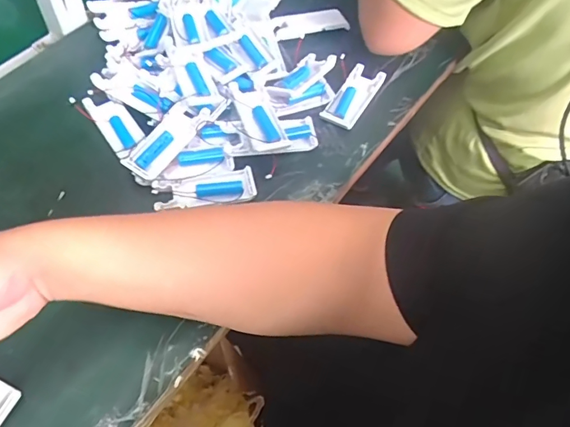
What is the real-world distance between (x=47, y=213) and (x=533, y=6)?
0.549 meters

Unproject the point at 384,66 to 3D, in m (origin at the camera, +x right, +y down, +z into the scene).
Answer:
(0.120, -0.180, 0.576)

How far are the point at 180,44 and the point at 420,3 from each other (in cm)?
25.8

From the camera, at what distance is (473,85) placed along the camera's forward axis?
624 mm

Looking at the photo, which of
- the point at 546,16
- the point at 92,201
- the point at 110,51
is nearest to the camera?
the point at 92,201

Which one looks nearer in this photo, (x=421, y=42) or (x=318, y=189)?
(x=318, y=189)

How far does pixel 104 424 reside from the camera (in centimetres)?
34.3

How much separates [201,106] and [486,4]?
1.067 ft

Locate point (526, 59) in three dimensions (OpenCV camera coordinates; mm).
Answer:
(272, -174, 547)

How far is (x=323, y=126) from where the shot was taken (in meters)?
0.523

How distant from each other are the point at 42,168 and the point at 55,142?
3.4cm

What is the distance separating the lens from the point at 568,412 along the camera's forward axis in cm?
24.2

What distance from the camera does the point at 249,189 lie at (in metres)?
0.464

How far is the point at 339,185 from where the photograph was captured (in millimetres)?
489

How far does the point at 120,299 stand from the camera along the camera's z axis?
0.332 m

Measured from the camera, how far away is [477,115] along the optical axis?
0.644m

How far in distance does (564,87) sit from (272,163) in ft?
1.137

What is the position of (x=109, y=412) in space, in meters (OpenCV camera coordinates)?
(-0.145, 0.165, 0.349)

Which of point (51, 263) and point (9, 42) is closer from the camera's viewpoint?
point (51, 263)

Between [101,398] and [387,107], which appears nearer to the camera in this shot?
[101,398]

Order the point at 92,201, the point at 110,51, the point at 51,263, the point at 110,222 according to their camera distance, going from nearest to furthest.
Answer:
the point at 51,263, the point at 110,222, the point at 92,201, the point at 110,51

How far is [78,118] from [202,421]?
1.765ft

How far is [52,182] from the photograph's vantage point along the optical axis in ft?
1.508
